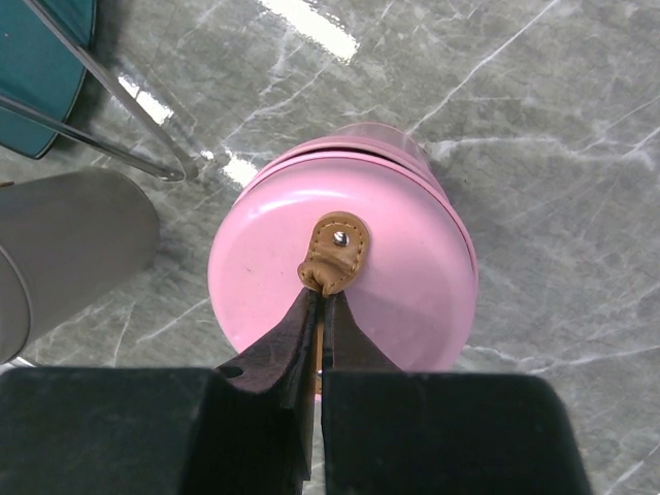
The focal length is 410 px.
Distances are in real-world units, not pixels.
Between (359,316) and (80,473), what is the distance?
0.12m

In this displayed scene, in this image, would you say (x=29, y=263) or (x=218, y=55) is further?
(x=218, y=55)

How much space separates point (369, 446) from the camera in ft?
0.10

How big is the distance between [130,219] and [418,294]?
0.910 feet

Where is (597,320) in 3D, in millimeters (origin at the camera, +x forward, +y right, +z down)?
(337, 218, 63)

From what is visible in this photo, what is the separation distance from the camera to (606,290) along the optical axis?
0.33 meters

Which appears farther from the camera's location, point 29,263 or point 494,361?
point 494,361

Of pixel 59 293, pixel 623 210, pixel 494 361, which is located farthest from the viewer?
pixel 494 361

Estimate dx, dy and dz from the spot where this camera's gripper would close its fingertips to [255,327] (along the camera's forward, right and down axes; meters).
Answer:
(0.016, -0.028, 0.015)

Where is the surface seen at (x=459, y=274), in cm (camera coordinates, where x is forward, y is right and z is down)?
(14.3, 4.3, 1.0)

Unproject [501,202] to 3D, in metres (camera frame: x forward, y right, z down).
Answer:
(0.317, 0.129, -0.033)

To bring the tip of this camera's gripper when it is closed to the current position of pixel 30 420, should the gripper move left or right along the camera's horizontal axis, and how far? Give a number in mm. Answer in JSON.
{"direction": "left", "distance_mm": 19}

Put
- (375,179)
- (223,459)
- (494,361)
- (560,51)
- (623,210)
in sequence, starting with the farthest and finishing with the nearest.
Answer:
(494,361) → (623,210) → (560,51) → (375,179) → (223,459)

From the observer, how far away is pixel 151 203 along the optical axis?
362 mm

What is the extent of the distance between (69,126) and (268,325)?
0.921 ft

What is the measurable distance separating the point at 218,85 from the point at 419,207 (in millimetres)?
249

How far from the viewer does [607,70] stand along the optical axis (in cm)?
27.8

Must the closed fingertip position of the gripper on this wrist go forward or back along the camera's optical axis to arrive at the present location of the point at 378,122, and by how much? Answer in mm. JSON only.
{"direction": "forward", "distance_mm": 161}

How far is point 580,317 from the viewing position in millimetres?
338

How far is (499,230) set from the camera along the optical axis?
324 mm

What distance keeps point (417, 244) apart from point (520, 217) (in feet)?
0.71

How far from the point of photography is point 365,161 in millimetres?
143

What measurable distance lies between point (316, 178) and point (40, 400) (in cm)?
11.3

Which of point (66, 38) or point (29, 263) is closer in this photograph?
point (29, 263)

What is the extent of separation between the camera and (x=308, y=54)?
0.30m

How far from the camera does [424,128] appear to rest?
30.8 centimetres

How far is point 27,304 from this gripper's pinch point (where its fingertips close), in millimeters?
197
